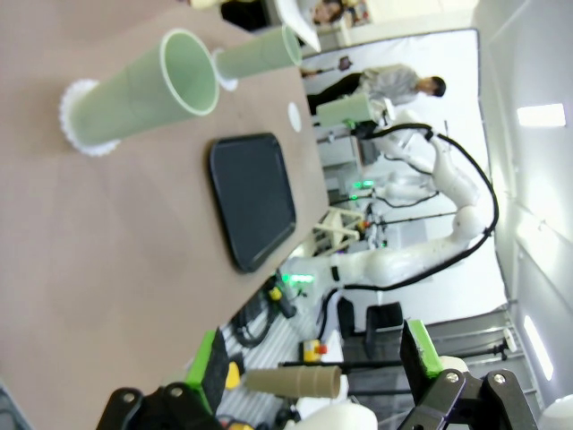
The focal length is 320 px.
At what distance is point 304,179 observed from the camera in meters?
1.051

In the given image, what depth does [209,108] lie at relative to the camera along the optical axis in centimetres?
28.8

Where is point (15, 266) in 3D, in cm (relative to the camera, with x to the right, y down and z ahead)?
(-26.1, 3.2, 22.6)

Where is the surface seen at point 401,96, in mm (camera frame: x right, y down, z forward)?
(869, -1078, 2321)

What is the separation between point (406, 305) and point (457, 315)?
75.9 cm

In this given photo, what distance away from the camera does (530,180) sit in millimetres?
2759

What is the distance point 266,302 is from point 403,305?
3.417m

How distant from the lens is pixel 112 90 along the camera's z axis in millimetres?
257

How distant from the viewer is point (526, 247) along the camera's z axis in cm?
310.3

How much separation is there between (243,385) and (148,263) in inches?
24.38

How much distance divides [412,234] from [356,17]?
3501 millimetres

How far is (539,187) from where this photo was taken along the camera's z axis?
100.76 inches

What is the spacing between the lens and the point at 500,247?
13.231ft

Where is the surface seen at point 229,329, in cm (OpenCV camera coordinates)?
(-16.5, 25.7, 82.2)

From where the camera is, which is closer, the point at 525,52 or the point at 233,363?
the point at 233,363

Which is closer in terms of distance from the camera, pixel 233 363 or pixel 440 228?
pixel 233 363

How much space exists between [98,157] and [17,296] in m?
0.190

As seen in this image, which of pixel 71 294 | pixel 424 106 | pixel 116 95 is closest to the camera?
pixel 116 95

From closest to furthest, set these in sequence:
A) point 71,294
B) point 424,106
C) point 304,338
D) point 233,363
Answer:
point 71,294 → point 233,363 → point 304,338 → point 424,106

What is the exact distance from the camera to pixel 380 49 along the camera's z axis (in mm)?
2745

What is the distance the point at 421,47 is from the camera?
261.9cm

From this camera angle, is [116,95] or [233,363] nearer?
[116,95]

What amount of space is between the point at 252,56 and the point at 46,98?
412 mm
